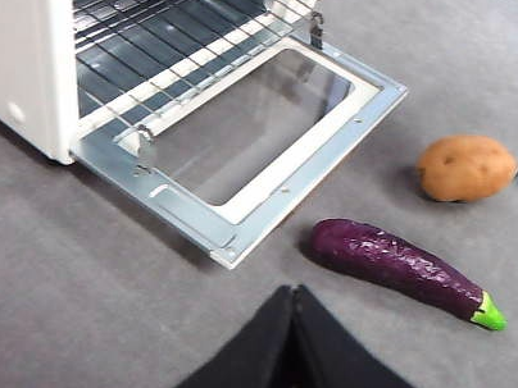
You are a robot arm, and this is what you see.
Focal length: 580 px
(1) If a printer prints this photo starting from its bottom edge, which of the eggplant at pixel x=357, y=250 or the brownish-orange potato gets printed first?
Solution: the eggplant
(2) Claim one: the brownish-orange potato sits left of the eggplant. Claim two: the brownish-orange potato sits right of the eggplant. Which claim is false, the second claim or the first claim?
Solution: the first claim
(3) Which side of the eggplant, left or right in the camera view, faces away from the brownish-orange potato?
Solution: left
